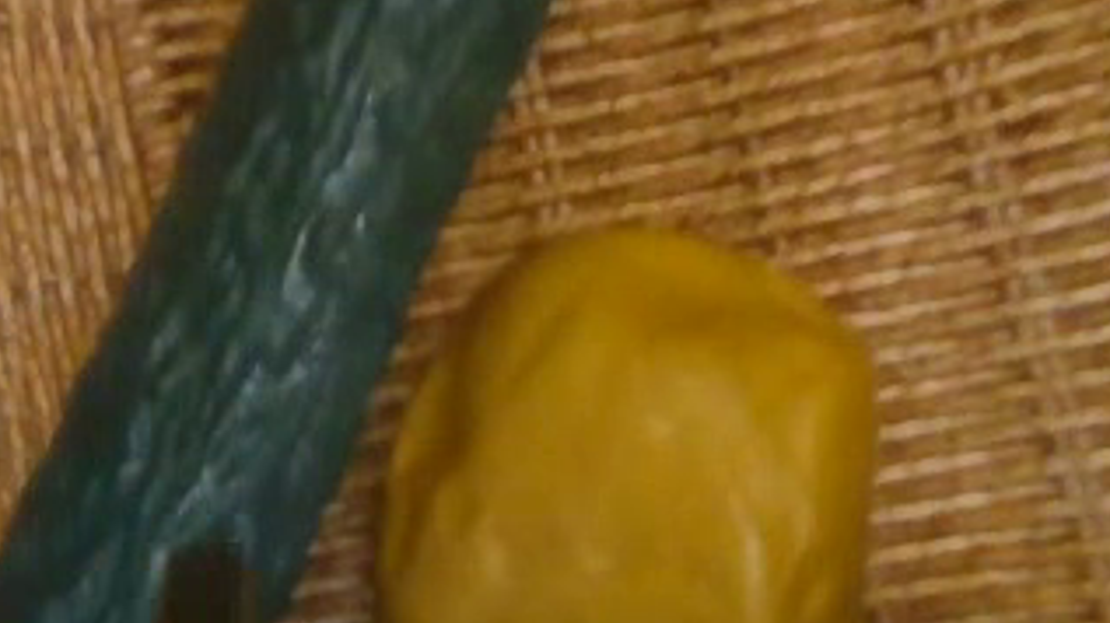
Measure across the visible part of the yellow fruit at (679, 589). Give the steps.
True size ≈ 5.7 cm
Opposite edges: (377, 563), (862, 606)
Apparent size = √((862 − 377)² + (606 − 563)²) = 487 px
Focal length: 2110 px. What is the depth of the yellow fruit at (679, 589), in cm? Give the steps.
Depth = focal length × true size / apparent size = 2110 × 5.7 / 487 = 24.7 cm
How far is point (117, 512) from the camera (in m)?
0.243
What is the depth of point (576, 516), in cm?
24.8
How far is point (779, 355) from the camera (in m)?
0.252
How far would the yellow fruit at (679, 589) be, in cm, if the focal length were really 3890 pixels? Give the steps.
Depth = focal length × true size / apparent size = 3890 × 5.7 / 487 = 45.5 cm
